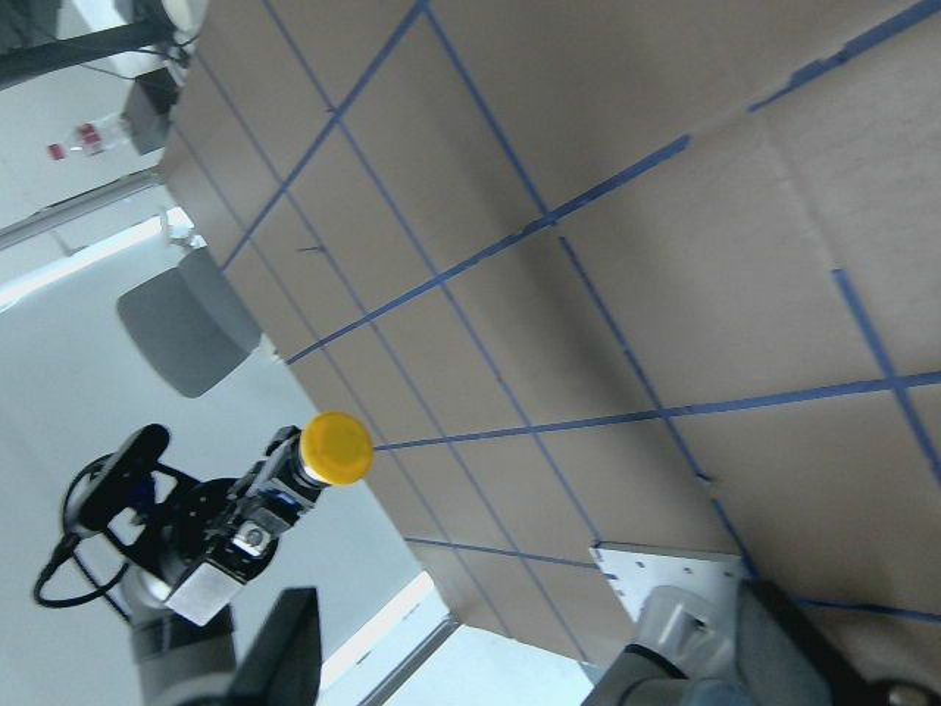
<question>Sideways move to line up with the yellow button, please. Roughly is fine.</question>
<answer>Left 11 cm.</answer>
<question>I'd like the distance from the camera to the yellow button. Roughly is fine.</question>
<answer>47 cm.</answer>
